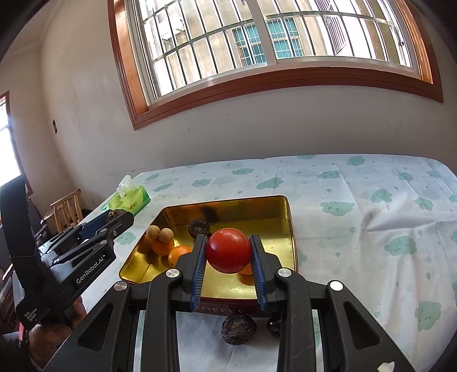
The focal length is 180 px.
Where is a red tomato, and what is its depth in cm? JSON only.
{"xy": [227, 247], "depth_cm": 10.3}
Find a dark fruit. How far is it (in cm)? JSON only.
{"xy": [238, 327], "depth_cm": 13.8}
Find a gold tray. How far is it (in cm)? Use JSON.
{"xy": [265, 216], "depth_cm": 30.5}
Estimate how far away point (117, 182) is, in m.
1.215
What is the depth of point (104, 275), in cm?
26.3
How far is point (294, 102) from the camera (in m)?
0.522
